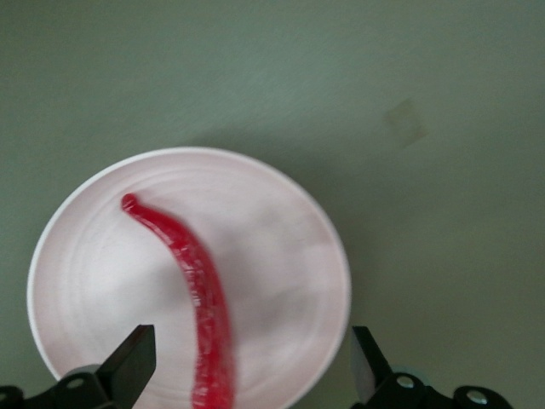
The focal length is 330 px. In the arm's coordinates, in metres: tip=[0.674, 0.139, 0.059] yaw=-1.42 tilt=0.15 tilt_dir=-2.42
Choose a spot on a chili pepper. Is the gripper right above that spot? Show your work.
Chili pepper: at (196, 289)
Going straight down, the gripper lands at: (252, 277)
Gap right in the picture ≈ -0.037 m
Gap up in the picture ≈ -0.002 m
Picture right, in the arm's axes = (cos(yaw), sin(yaw)) = (cos(-1.42), sin(-1.42)) = (0.150, -0.989)
Picture up, in the arm's axes = (-sin(yaw), cos(yaw)) = (0.989, 0.150)
Move = gap right * picture right + gap up * picture up = -0.037 * (0.150, -0.989) + (-0.002) * (0.989, 0.150) = (-0.008, 0.036) m
Target = tip + move = (0.674, 0.139) + (-0.008, 0.036) = (0.666, 0.175) m
Length of the move = sqrt((-0.008)^2 + 0.036^2) = 0.037 m
Lined up (within 0.02 m)? 0.037 >= 0.02, so no
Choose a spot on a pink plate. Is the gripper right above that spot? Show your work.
Pink plate: at (85, 256)
Going straight down, the gripper lands at: (252, 277)
Gap right in the picture ≈ -0.107 m
Gap up in the picture ≈ 0.022 m
Picture right, in the arm's axes = (cos(yaw), sin(yaw)) = (cos(-1.42), sin(-1.42)) = (0.150, -0.989)
Picture up, in the arm's axes = (-sin(yaw), cos(yaw)) = (0.989, 0.150)
Move = gap right * picture right + gap up * picture up = -0.107 * (0.150, -0.989) + 0.022 * (0.989, 0.150) = (0.006, 0.109) m
Target = tip + move = (0.674, 0.139) + (0.006, 0.109) = (0.680, 0.248) m
Length of the move = sqrt(0.006^2 + 0.109^2) = 0.109 m
Lined up (within 0.02 m)? 0.109 >= 0.02, so no
